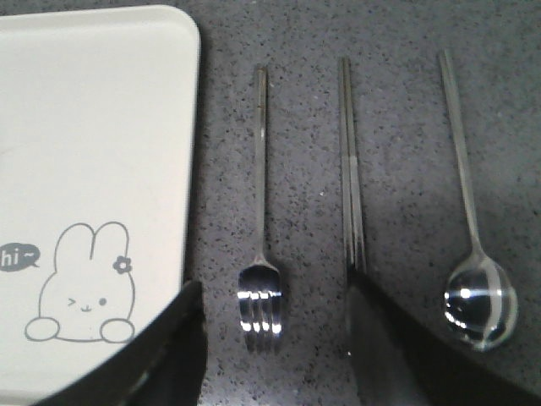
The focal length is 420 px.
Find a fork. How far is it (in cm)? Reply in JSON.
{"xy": [259, 291], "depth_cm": 22.8}
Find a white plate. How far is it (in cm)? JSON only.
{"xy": [98, 84], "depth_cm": 30.2}
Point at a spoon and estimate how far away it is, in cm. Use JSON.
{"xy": [482, 306], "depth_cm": 22.5}
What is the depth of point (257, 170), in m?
0.266
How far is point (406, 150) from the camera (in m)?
0.261
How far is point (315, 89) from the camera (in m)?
0.282
